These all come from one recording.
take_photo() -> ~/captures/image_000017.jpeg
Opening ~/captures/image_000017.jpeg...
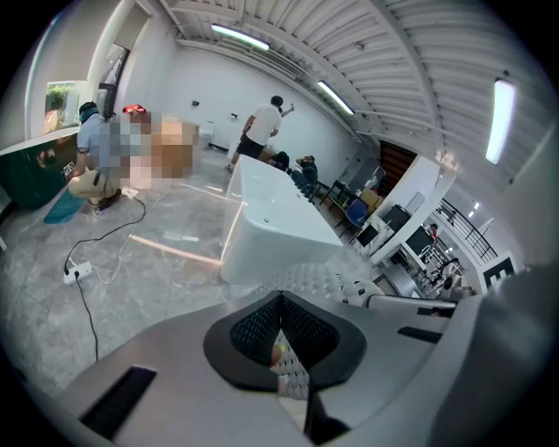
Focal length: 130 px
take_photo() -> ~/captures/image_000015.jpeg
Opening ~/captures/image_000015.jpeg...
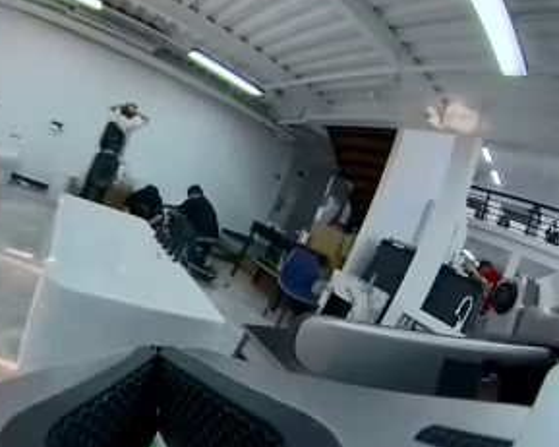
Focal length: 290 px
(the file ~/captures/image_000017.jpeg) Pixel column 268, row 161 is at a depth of 3.12m.
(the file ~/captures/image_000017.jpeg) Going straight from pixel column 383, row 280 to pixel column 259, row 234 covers 0.60m.
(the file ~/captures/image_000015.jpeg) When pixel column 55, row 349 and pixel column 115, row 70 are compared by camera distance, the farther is pixel column 115, row 70.
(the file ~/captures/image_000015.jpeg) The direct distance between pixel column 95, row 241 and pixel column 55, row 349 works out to 1.22m.
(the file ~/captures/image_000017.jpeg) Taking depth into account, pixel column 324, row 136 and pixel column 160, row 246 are 4.97m apart.
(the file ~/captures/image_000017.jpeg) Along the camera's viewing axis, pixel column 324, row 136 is 3.87m out.
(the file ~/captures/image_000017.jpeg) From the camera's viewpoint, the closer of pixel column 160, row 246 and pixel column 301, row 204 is pixel column 160, row 246.
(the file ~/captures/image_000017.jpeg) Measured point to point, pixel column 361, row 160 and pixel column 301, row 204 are 4.99m apart.
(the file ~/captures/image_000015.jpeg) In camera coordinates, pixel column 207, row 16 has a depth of 2.92m.
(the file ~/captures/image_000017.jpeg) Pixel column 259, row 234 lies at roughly 0.62m from the camera.
